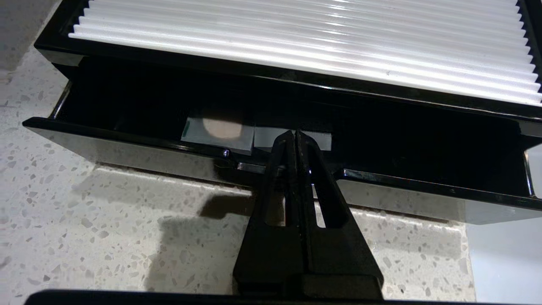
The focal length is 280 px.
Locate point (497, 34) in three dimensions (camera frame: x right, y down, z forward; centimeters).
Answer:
(10.0, -5.3, 12.0)

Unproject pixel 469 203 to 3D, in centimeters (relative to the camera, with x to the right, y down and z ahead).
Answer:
(8.5, 2.1, 11.7)

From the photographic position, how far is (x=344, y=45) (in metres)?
0.113

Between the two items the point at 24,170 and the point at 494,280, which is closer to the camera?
the point at 24,170

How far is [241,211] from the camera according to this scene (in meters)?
0.153

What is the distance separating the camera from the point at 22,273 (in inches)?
5.41

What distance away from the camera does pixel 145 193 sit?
0.508ft

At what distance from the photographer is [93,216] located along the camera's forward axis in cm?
14.9

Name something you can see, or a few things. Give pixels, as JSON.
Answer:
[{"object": "clear packet", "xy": [217, 131]}]

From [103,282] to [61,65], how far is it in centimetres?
10.4

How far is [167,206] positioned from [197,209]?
17 mm

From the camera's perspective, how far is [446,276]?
0.143 meters

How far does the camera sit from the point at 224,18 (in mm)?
118

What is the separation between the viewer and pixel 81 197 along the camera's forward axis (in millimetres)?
153

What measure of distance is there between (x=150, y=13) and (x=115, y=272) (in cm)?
12.5

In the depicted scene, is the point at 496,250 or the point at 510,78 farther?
the point at 496,250

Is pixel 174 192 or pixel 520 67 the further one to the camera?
pixel 174 192
